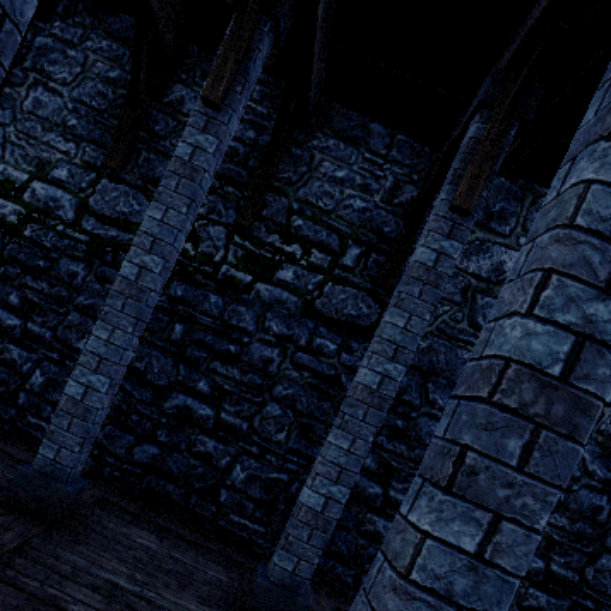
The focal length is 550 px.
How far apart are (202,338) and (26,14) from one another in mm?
5179

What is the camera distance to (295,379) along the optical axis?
7.06 metres

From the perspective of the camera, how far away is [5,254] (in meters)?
7.65

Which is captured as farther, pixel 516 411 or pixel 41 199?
pixel 41 199

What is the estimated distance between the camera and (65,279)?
7529 millimetres

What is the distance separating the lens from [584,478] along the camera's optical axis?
7.13 m

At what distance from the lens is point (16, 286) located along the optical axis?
753 cm

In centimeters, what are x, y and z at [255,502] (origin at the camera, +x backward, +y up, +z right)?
(-669, -253, -64)

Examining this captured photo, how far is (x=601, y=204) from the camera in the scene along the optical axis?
1.87 meters

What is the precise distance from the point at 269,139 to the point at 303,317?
2529mm

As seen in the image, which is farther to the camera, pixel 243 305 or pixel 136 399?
pixel 243 305

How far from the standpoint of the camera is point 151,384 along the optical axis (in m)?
6.93

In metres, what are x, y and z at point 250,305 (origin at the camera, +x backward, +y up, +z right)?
(-7.58, -0.04, -0.78)

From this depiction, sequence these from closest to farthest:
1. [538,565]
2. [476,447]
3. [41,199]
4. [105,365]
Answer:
[476,447] < [105,365] < [538,565] < [41,199]

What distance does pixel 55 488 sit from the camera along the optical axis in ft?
15.2

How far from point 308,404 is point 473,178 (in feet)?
10.8

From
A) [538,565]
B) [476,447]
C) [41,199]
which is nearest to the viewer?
[476,447]

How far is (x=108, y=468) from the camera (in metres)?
6.60

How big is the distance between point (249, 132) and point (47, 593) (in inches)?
254

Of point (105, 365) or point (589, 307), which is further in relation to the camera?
point (105, 365)

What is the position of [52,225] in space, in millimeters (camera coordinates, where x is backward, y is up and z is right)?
(-7753, 1110, -3621)

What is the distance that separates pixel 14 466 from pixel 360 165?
19.5 ft

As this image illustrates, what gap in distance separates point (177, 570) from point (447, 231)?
4.09 metres
